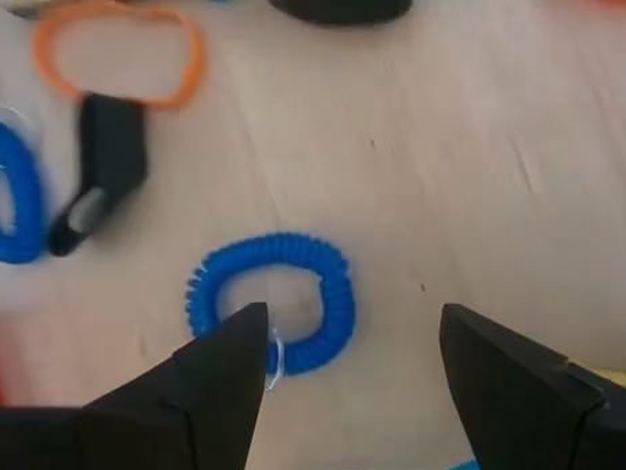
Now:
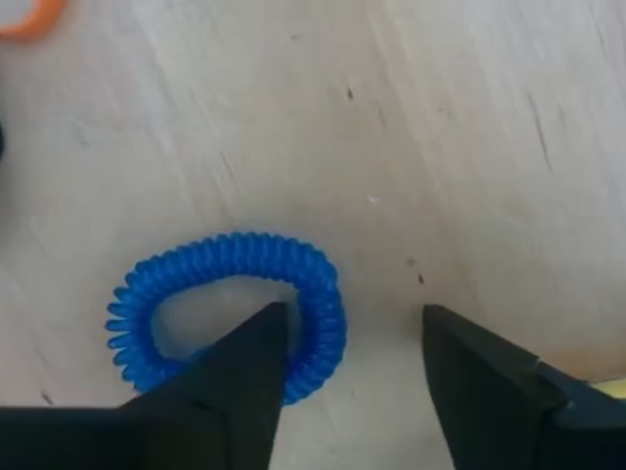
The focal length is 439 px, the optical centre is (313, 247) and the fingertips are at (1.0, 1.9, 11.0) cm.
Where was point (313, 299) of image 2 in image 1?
[328, 284]
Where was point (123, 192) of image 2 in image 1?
[213, 204]
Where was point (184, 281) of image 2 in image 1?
[241, 265]
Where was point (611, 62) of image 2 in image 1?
[588, 122]
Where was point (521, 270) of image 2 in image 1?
[510, 286]
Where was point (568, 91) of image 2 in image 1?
[550, 142]
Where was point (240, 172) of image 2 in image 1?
[292, 193]
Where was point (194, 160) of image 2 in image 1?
[262, 184]
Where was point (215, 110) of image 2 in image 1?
[279, 150]
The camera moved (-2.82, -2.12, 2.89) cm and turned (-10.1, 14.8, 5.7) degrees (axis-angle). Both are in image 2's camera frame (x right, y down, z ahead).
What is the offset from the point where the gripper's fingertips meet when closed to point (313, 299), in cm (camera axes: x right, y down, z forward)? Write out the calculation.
In image 1: (328, 284)
Lens distortion: small
Corrected for the turn = (328, 284) rotated by (10.1, -14.8, -5.7) degrees = (213, 210)
Shift in x = 213 - 313 = -100 px
Pixels from centre = 213 - 313 = -100 px
Depth = (focal length × move right - pixels from centre × move ahead) / shift = (439 × (-2.82) - (-100) × 2.89) / (-100) = (-1237.98 - (-289)) / (-100) = -948.98 / (-100) = 9.5 cm
Right of the camera = (x - centre x) × depth / focal length = (313 - 313) × 9.5 / 439 = 0.0 cm
Down from the camera = (y - centre y) × depth / focal length = (299 - 247) × 9.5 / 439 = 1.1 cm
From the fingertips = (right, down, depth) - fingertips = (0.0, 1.1, 9.5) - (1.0, 1.9, 11.0) = (-1.0, -0.8, -1.5) cm
Would the fingertips close on that exact spot? maybe
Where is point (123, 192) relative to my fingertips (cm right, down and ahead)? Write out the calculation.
In image 1: (213, 204)
Lens distortion: small
Corrected for the turn = (213, 204) rotated by (10.1, -14.8, -5.7) degrees = (68, 132)
Shift in y = 132 - 192 = -60 px
Pixels from centre = 132 - 247 = -115 px
Depth = (focal length × move down - pixels from centre × move ahead) / shift = (439 × (-2.12) - (-115) × 2.89) / (-60) = (-930.68 - (-332.35)) / (-60) = -598.33 / (-60) = 10.0 cm
Right of the camera = (x - centre x) × depth / focal length = (123 - 313) × 10.0 / 439 = -4.3 cm
Down from the camera = (y - centre y) × depth / focal length = (192 - 247) × 10.0 / 439 = -1.3 cm
From the fingertips = (right, down, depth) - fingertips = (-4.3, -1.3, 10.0) - (1.0, 1.9, 11.0) = (-5.3, -3.2, -1.0) cm
Would the fingertips close on that exact spot? no
